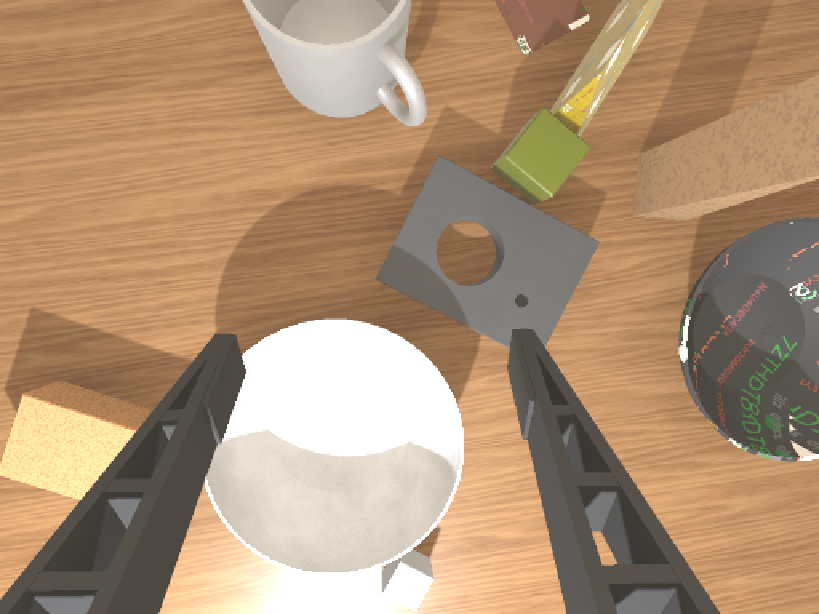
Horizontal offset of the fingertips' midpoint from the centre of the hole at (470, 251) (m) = 0.072
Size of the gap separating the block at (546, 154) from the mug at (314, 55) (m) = 0.056
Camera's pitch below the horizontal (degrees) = 85
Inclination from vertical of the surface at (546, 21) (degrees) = 90
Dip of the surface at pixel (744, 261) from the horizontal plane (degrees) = 47
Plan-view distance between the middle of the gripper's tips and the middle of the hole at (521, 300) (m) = 0.098
